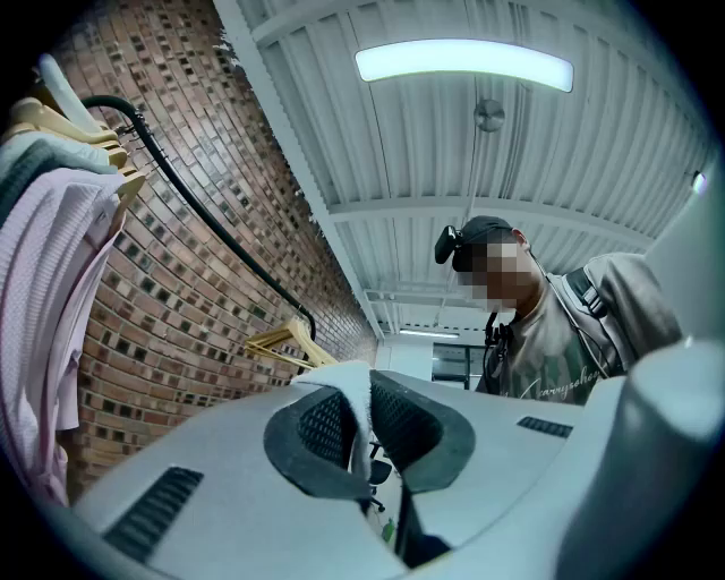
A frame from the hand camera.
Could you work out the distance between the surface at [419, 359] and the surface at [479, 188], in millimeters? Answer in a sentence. Taking depth into account, the surface at [419, 359] and the surface at [479, 188] are 3484 millimeters apart.
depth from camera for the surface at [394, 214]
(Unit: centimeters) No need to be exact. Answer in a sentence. The distance between the lens and the surface at [394, 214] is 151 centimeters.
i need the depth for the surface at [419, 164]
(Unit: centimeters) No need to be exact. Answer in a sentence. The estimated depth of the surface at [419, 164] from the camera is 121 centimeters.
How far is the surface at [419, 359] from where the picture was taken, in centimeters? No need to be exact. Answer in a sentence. Relative to the camera, the surface at [419, 359] sits at a depth of 362 centimeters.
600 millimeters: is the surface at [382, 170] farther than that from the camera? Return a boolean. true
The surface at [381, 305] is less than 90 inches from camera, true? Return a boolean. false
